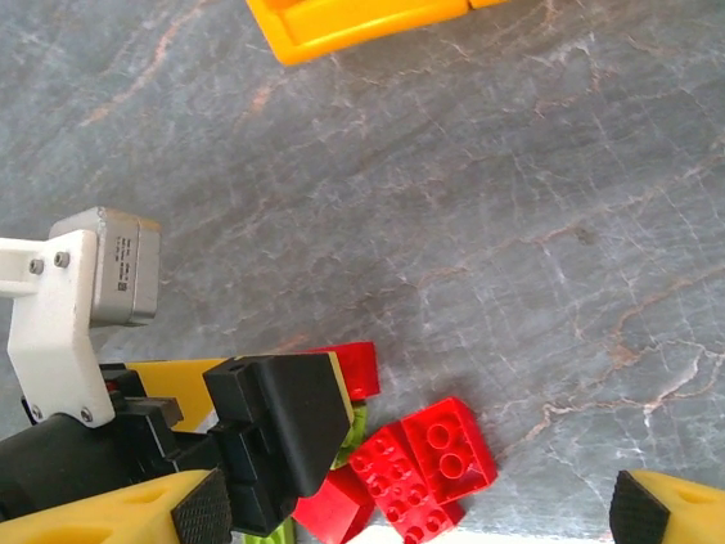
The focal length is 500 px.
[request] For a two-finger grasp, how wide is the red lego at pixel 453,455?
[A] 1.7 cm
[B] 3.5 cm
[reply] B
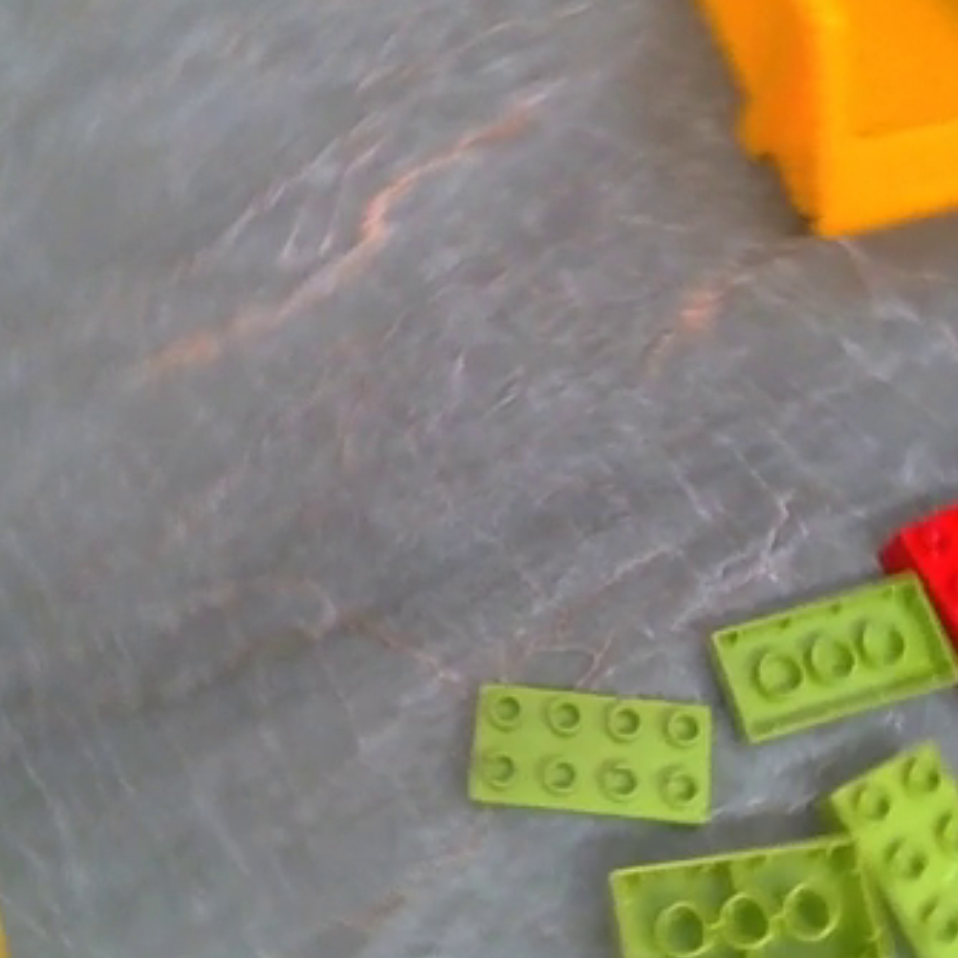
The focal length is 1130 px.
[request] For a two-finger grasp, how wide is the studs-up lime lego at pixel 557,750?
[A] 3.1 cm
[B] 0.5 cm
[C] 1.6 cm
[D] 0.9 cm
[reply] A
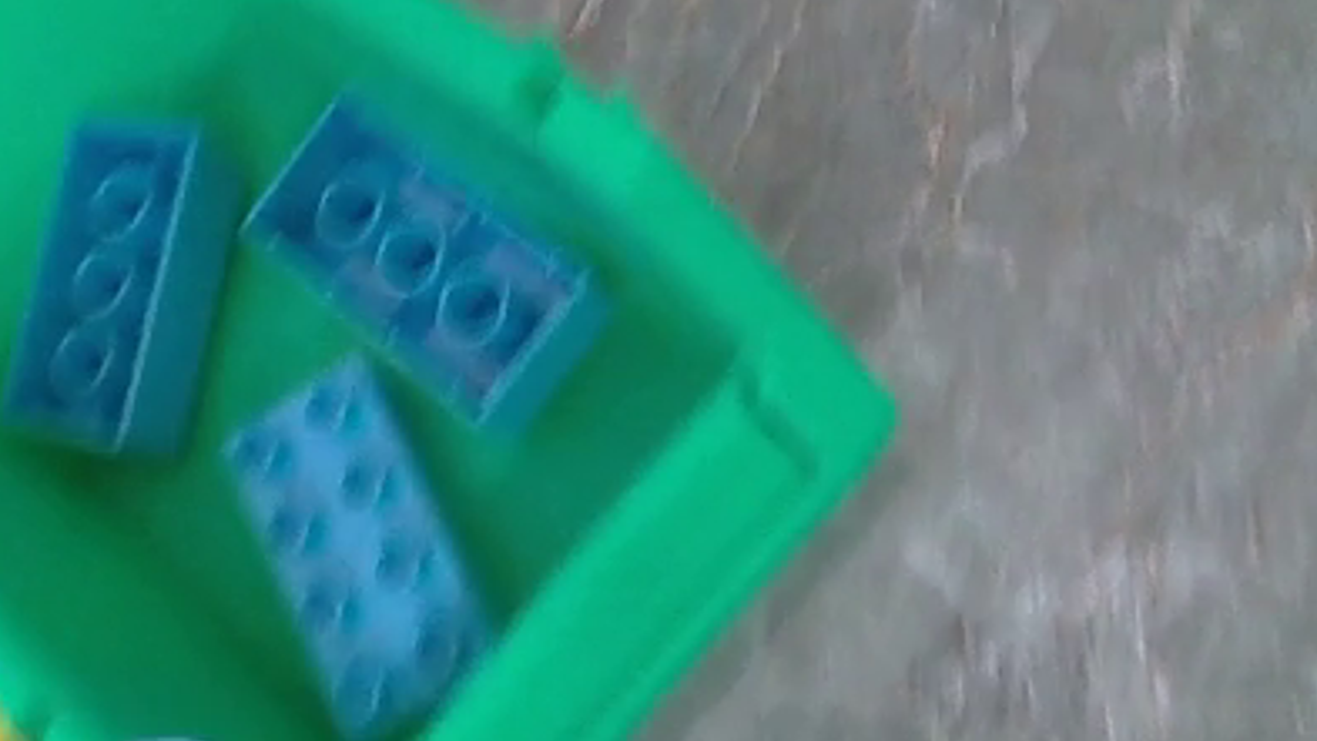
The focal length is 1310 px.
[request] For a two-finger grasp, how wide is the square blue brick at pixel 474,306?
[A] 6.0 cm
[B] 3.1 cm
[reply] B
